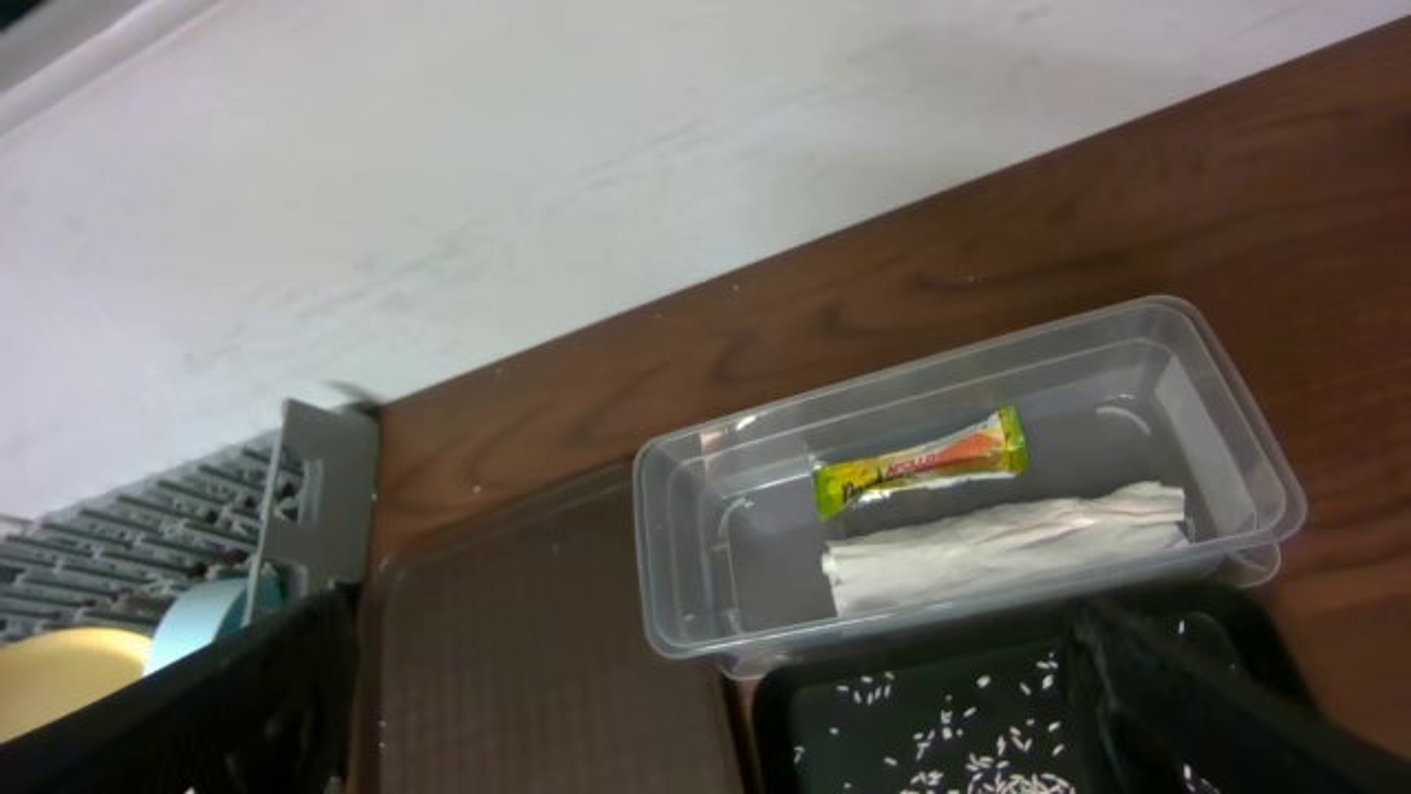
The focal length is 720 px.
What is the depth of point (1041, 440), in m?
0.447
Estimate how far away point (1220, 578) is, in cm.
38.1
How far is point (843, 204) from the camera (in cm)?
56.4
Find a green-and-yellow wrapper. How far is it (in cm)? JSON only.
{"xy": [922, 462], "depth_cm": 44.9}
